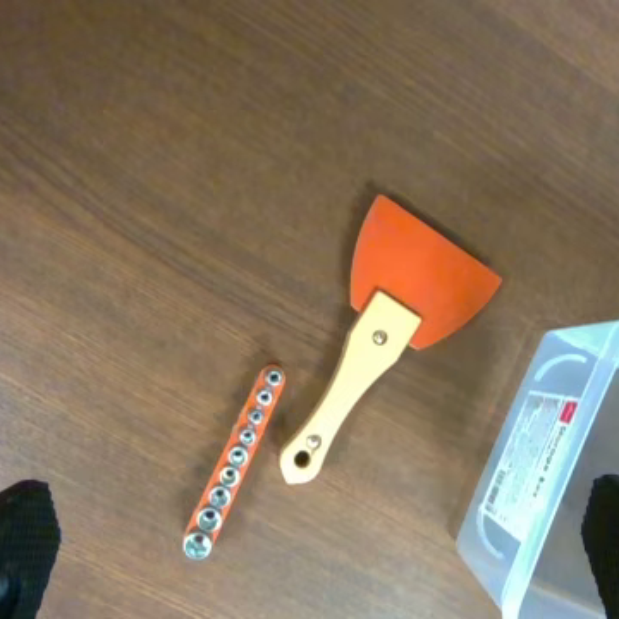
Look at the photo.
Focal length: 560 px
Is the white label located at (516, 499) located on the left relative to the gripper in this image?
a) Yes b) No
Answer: b)
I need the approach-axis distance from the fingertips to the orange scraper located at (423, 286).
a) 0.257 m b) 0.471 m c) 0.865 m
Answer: a)
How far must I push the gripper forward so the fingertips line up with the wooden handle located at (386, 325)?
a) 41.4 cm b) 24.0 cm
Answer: b)
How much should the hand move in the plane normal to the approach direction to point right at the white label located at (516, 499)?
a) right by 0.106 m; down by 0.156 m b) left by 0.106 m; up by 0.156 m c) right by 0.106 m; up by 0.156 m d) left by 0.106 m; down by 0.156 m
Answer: a)
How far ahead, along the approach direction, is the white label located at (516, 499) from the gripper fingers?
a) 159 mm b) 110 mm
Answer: a)
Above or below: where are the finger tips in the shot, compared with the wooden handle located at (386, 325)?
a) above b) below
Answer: b)
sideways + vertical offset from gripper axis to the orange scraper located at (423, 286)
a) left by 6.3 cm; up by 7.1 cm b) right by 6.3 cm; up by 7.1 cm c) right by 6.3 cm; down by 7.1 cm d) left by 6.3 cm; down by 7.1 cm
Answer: c)
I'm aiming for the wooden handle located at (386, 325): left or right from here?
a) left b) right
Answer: b)
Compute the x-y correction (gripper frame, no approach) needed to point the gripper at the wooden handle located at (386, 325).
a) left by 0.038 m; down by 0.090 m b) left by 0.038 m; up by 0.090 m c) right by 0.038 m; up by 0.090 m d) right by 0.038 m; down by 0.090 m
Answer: d)
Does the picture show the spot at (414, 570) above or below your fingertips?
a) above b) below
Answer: b)
